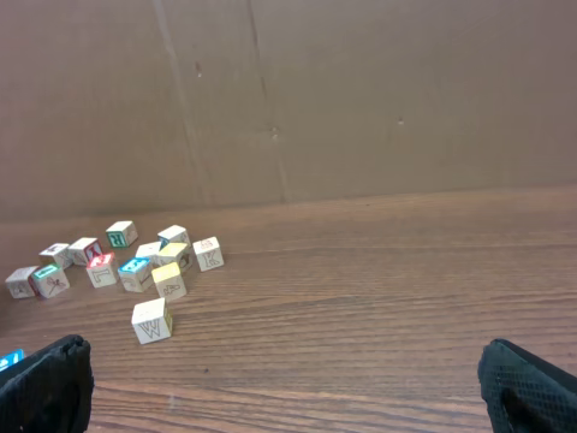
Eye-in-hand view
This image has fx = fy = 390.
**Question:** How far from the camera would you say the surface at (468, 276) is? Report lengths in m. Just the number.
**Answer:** 0.41

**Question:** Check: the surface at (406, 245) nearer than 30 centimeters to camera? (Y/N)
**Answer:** N

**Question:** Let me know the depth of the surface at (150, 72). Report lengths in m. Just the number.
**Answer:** 0.62

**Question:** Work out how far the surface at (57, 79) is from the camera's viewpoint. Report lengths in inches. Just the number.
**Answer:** 26

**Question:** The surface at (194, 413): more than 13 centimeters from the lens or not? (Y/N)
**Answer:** Y

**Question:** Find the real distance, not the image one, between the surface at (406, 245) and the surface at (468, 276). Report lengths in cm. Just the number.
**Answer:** 9

